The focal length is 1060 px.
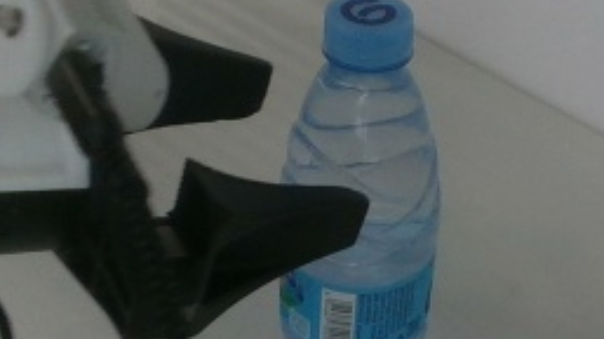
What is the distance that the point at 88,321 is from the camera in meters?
0.487

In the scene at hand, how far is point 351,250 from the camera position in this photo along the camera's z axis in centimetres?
40.7

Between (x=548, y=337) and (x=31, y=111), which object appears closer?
(x=31, y=111)

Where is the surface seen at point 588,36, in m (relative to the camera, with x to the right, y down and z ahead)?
(0.162, -0.076, 0.599)

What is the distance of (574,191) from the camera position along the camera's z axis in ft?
1.880

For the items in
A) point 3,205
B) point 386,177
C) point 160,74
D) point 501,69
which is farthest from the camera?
point 501,69

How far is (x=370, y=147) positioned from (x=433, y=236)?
2.26 inches

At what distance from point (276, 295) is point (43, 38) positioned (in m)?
0.269

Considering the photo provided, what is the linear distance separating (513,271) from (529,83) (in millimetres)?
170

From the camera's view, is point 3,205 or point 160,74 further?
point 3,205

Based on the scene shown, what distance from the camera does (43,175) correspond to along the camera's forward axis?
11.84 inches

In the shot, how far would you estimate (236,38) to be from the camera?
684mm

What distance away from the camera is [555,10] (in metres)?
0.612

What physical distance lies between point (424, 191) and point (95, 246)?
0.141m

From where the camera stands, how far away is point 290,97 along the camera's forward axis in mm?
632

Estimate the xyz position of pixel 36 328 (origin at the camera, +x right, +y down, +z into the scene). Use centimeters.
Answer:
(-11.7, 7.1, 48.2)

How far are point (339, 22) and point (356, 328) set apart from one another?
126mm

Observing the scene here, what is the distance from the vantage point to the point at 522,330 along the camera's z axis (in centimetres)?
48.4

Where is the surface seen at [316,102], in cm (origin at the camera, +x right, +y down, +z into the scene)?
(0.5, -2.5, 39.8)

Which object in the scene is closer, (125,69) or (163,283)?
(125,69)

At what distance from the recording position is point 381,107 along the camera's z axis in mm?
384

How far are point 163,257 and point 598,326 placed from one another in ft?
0.865

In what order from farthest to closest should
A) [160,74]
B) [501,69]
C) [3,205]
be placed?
[501,69]
[3,205]
[160,74]
